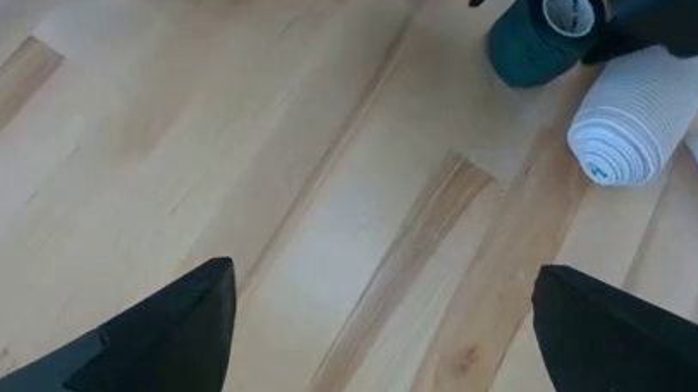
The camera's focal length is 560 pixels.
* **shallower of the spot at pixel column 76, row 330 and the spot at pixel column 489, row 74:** spot at pixel column 76, row 330
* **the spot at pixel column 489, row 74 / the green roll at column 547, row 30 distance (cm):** 4.7
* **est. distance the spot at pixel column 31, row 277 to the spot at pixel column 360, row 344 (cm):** 16.5
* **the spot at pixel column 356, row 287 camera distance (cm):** 29.6
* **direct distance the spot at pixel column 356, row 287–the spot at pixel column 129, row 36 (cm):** 18.2
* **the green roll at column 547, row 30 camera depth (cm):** 29.8
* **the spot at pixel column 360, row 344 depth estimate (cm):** 29.1
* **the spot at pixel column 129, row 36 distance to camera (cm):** 29.5
